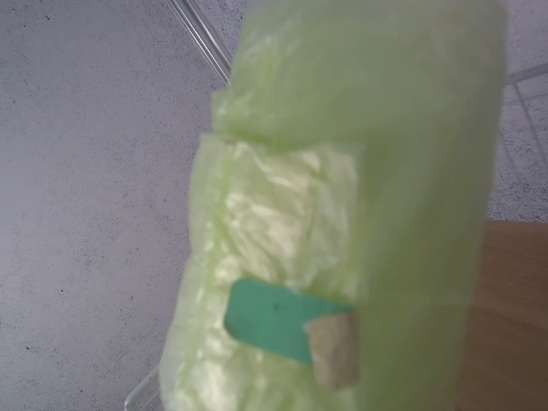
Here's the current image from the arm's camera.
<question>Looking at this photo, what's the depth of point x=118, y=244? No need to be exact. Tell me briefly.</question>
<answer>Point x=118, y=244 has a depth from the camera of 57 cm.</answer>
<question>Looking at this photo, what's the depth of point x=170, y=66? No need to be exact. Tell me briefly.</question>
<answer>Point x=170, y=66 has a depth from the camera of 59 cm.</answer>
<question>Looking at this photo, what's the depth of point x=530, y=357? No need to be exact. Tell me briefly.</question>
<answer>Point x=530, y=357 has a depth from the camera of 12 cm.</answer>
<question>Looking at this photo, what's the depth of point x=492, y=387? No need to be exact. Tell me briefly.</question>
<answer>Point x=492, y=387 has a depth from the camera of 12 cm.</answer>
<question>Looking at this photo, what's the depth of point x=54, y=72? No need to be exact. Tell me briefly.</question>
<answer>Point x=54, y=72 has a depth from the camera of 53 cm.</answer>
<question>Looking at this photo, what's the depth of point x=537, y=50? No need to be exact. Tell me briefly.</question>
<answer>Point x=537, y=50 has a depth from the camera of 26 cm.</answer>
